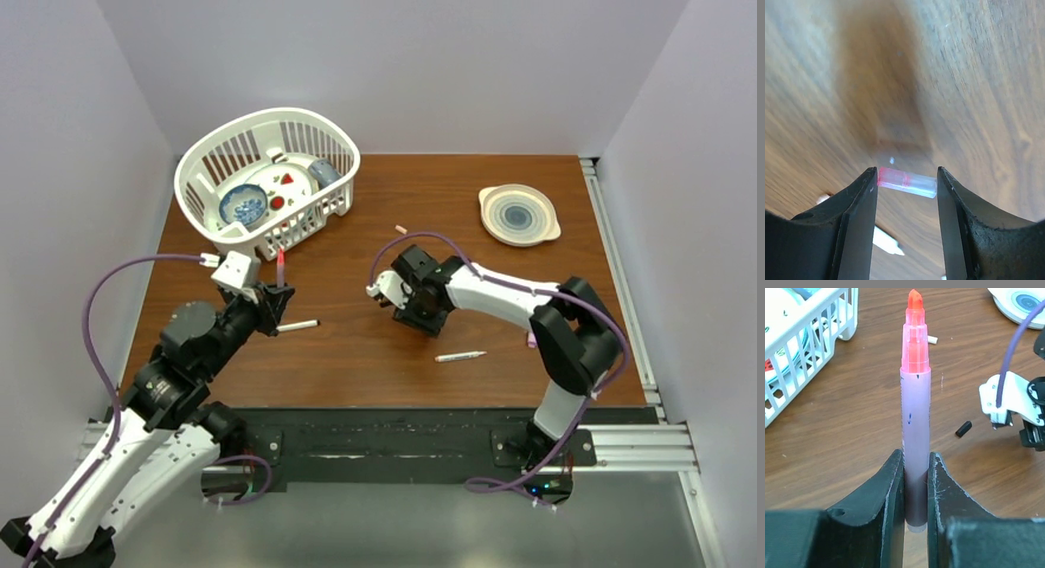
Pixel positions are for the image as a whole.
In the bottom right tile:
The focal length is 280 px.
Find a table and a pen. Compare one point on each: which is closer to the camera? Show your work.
Table: pixel (829, 442), depth ≈ 41.1 cm
Pen: pixel (914, 401), depth ≈ 10.1 cm
Comparison: 10.1 < 41.1
Closer: pen
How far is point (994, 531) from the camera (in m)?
0.033
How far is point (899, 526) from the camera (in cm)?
10.1
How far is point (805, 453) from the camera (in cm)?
39.6
